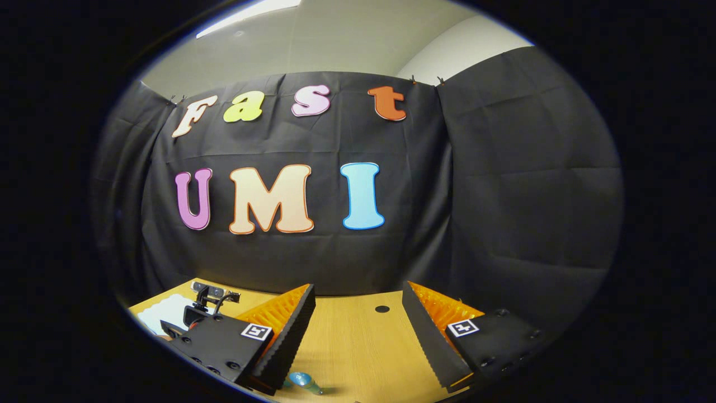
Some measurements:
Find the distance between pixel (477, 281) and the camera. 655 millimeters, roughly.
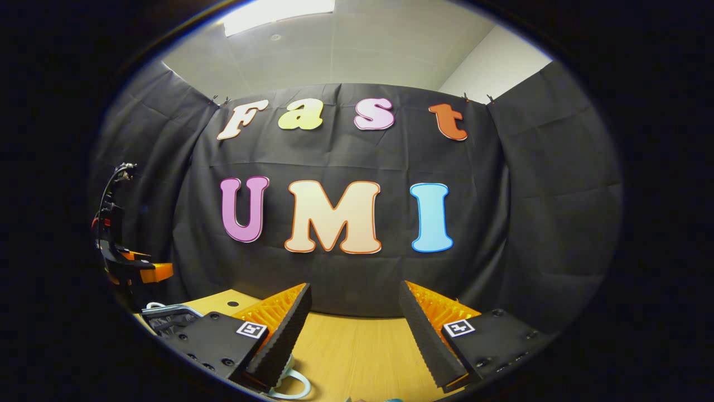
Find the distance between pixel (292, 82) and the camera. 1967 millimeters, roughly.
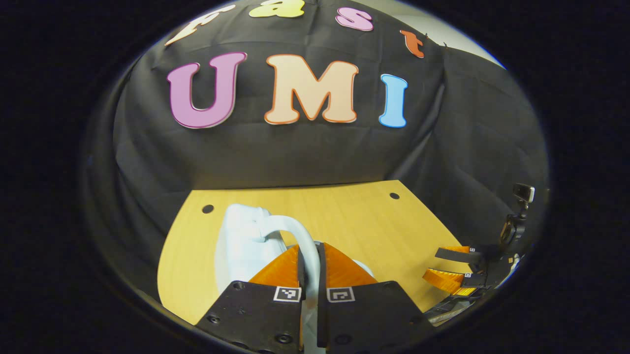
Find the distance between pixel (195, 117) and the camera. 381 millimeters, roughly.
